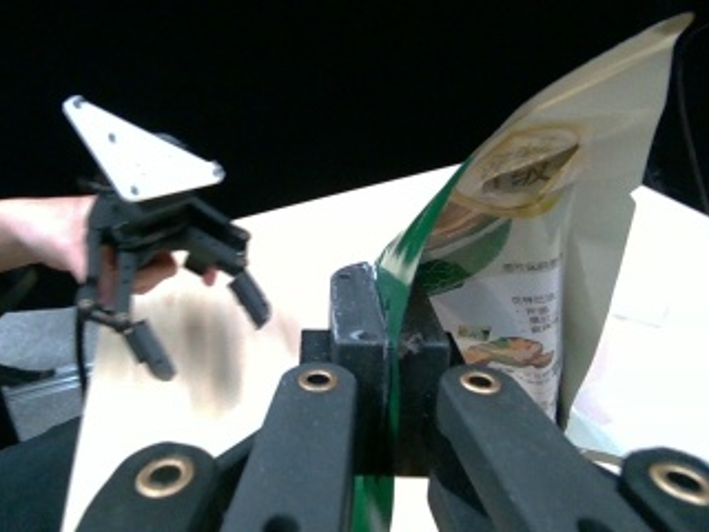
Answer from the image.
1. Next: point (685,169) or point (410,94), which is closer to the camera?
Point (410,94)
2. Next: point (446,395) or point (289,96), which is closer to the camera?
Point (446,395)
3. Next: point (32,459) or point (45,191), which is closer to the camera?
Point (32,459)
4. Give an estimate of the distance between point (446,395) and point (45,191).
1.177 m
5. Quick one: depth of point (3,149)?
0.946 m
